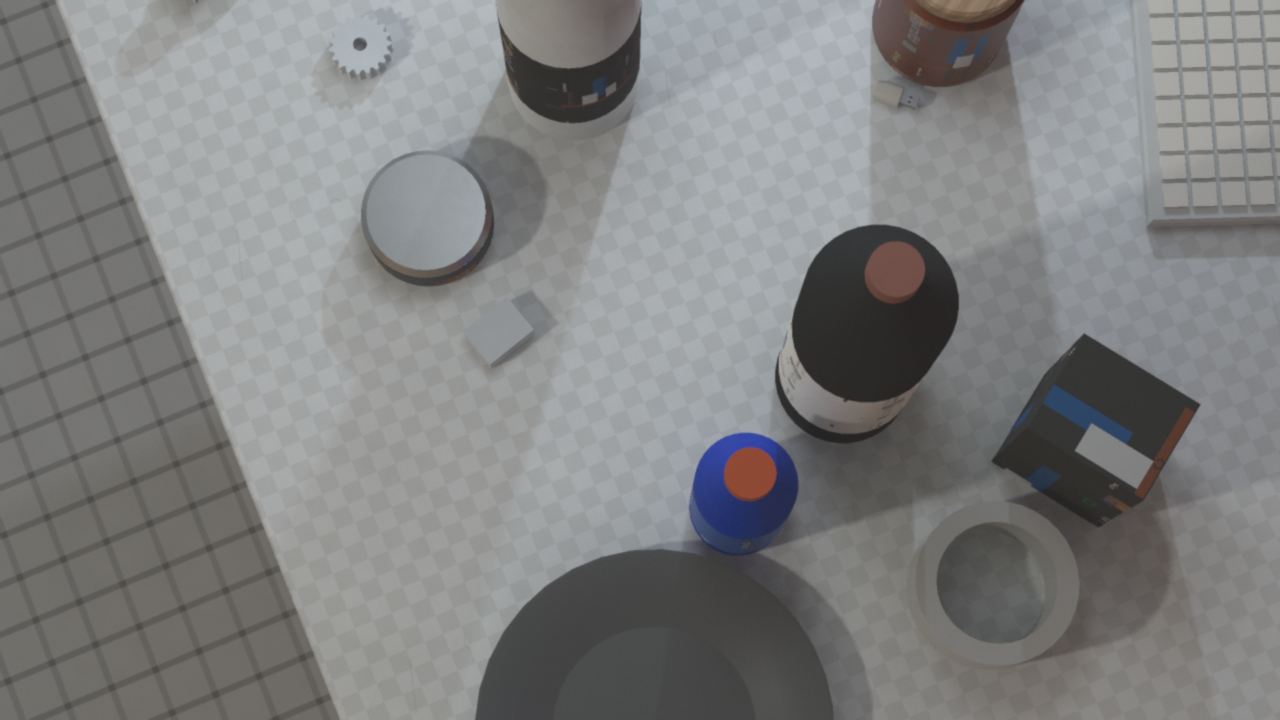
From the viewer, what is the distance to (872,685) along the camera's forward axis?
1.502 meters

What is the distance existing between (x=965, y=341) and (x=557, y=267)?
27.2 centimetres

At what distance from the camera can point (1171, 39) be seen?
1.567m

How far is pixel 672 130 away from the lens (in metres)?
1.570

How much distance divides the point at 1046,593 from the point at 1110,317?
0.189m

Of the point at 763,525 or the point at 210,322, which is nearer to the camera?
the point at 763,525

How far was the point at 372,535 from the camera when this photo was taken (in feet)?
4.979

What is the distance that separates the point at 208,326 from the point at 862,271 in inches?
19.39

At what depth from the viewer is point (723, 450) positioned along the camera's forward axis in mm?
1405

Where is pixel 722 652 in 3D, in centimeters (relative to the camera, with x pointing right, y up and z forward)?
(5.3, -18.6, 150.1)

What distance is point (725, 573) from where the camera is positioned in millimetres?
1494

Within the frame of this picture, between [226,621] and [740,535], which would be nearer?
[740,535]

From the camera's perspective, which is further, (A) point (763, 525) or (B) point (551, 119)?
(B) point (551, 119)

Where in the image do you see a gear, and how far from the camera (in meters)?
[358,36], 1.566 meters

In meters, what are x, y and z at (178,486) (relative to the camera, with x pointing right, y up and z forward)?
(-0.476, -0.130, 2.430)

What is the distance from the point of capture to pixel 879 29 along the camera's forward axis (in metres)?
1.551

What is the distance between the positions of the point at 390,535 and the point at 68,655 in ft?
3.255

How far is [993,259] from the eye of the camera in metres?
1.555
